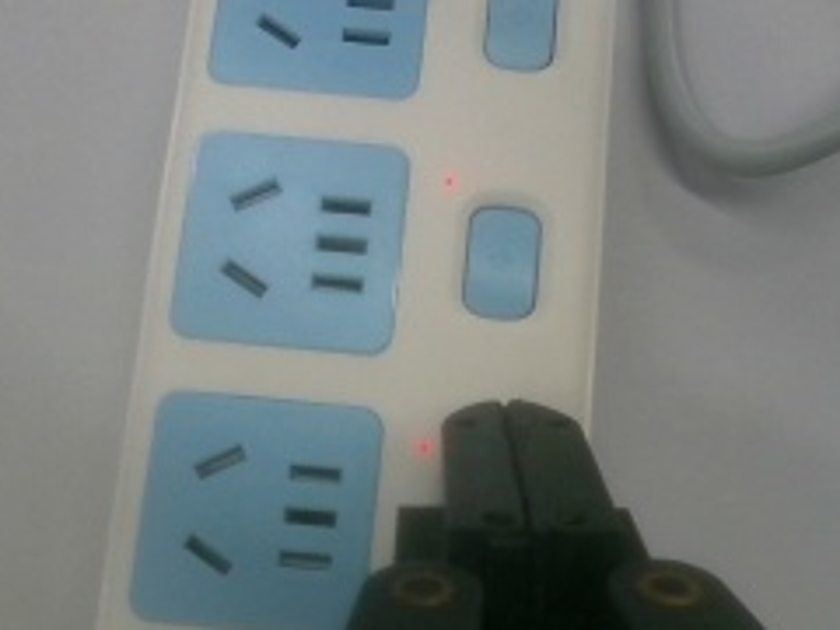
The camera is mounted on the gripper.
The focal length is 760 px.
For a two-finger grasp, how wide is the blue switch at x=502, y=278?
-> 1.1 cm.
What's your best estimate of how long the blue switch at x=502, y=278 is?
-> 1.8 cm.
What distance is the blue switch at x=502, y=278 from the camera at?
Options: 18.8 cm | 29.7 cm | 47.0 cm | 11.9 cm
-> 11.9 cm
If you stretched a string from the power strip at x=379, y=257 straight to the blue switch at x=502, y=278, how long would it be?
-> 1.9 cm.
